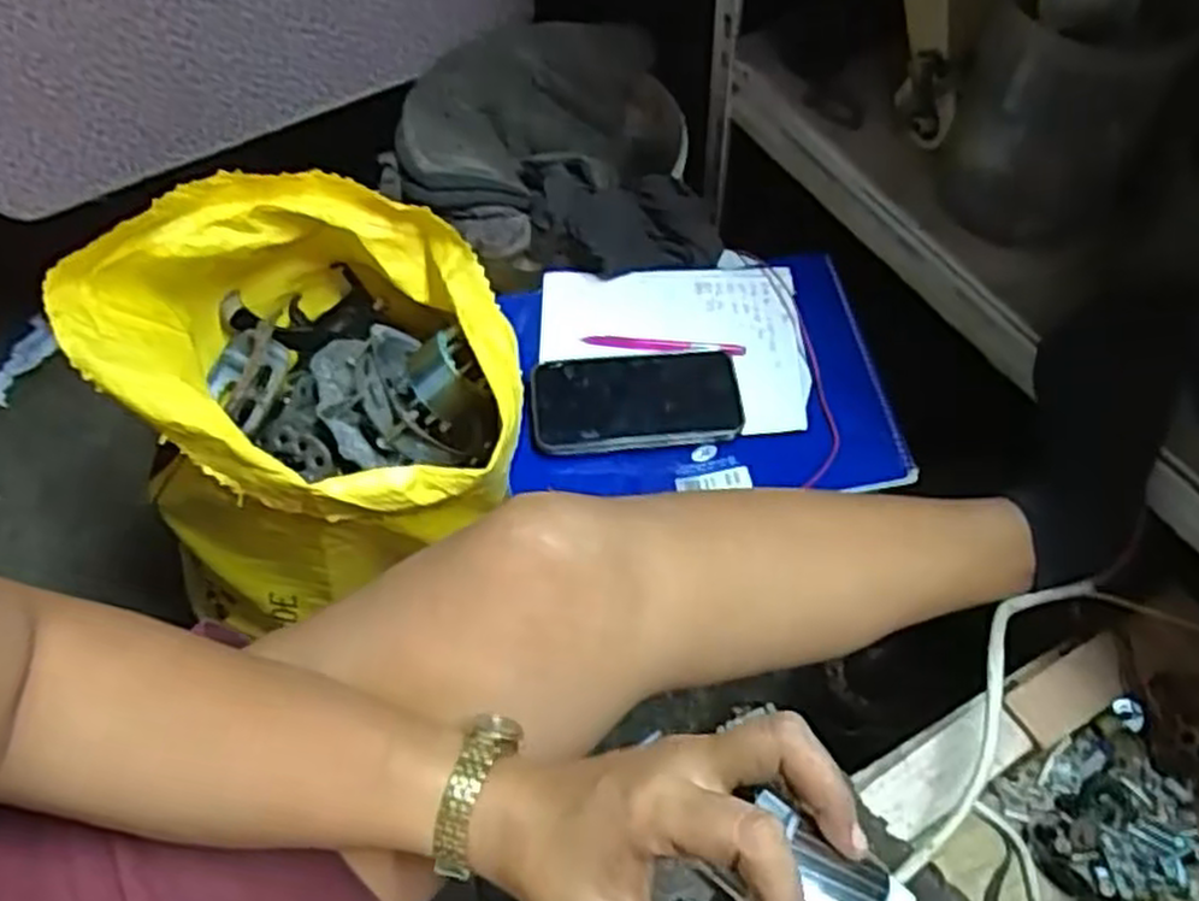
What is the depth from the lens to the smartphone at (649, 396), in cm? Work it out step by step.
Opposite edges: (530, 410), (740, 395)
Physical size parallel to the image plane ≈ 16.6 cm
Apparent size = √((740 - 530)² + (410 - 395)²) = 211 px
Focal length ≈ 910 px
Distance = focal length · physical size / apparent size = 910 · 16.6 / 211 = 71.6 cm
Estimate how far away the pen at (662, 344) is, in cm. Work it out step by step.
Opposite edges: (579, 340), (745, 351)
Physical size parallel to the image plane ≈ 13.6 cm
Apparent size = √((745 - 579)² + (351 - 340)²) = 166 px
Distance = focal length · physical size / apparent size = 910 · 13.6 / 166 = 74.6 cm
